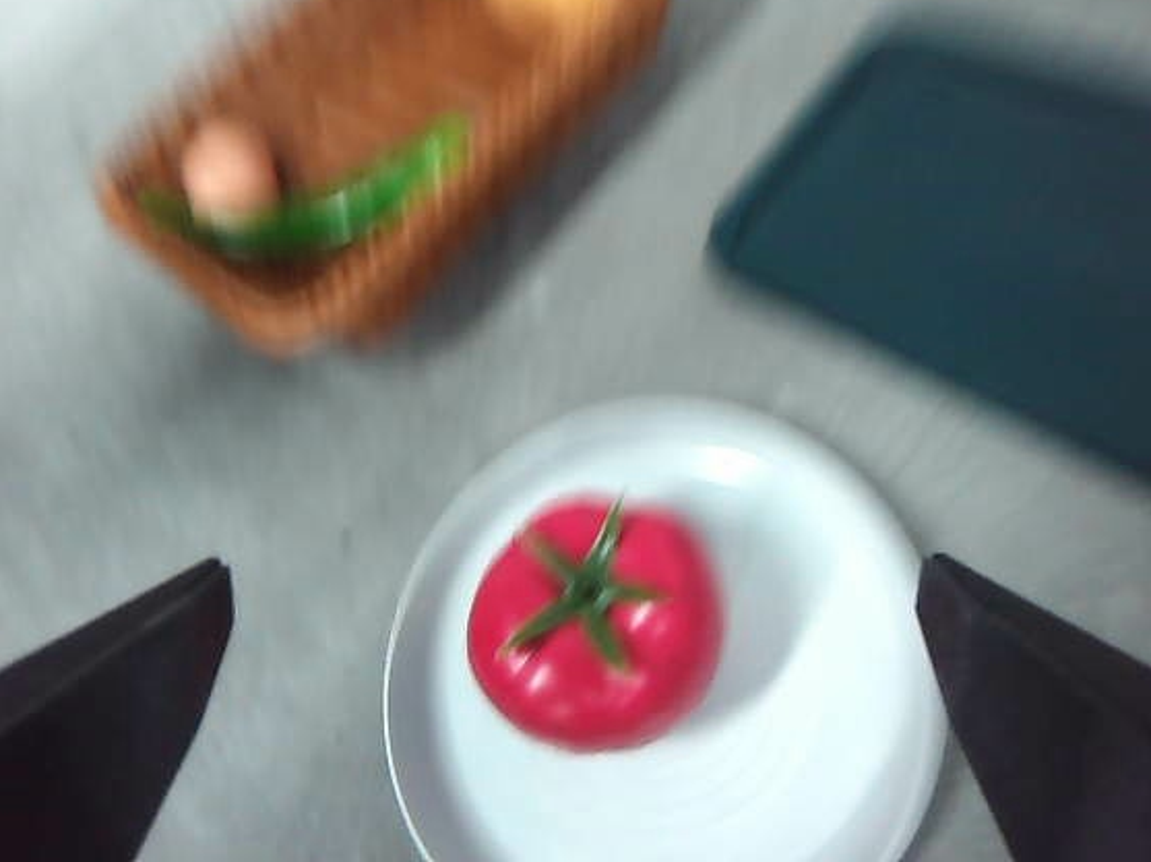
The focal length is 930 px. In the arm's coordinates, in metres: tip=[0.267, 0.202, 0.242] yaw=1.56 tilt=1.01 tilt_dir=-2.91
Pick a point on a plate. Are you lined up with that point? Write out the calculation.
Plate: at (806, 532)
Where the gripper would land if lowered straight down: (812, 822)
Error right in the image ≈ 0.011 m
Error up in the image ≈ 0.088 m
Image right, in the arm's axes = (cos(yaw), sin(yaw)) = (cos(1.56), sin(1.56)) = (0.011, 1.000)
Image up, in the arm's axes = (-sin(yaw), cos(yaw)) = (-1.000, 0.011)
Move = error right × image right + error up × image up = 0.011 × (0.011, 1.000) + 0.088 × (-1.000, 0.011) = (-0.088, 0.012) m
Goal = tip + move = (0.267, 0.202) + (-0.088, 0.012) = (0.179, 0.214) m
Length of the move = √((-0.088)² + 0.012²) = 0.089 m
Lined up (within 0.02 m)? 0.089 ≥ 0.02, so no
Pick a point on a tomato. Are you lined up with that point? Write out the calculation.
Tomato: at (594, 625)
Where the gripper would land if lowered straight down: (812, 822)
Error right in the image ≈ -0.046 m
Error up in the image ≈ 0.044 m
Image right, in the arm's axes = (cos(yaw), sin(yaw)) = (cos(1.56), sin(1.56)) = (0.011, 1.000)
Image up, in the arm's axes = (-sin(yaw), cos(yaw)) = (-1.000, 0.011)
Move = error right × image right + error up × image up = -0.046 × (0.011, 1.000) + 0.044 × (-1.000, 0.011) = (-0.045, -0.046) m
Goal = tip + move = (0.267, 0.202) + (-0.045, -0.046) = (0.222, 0.156) m
Length of the move = √((-0.045)² + (-0.046)²) = 0.064 m
Lined up (within 0.02 m)? 0.064 ≥ 0.02, so no
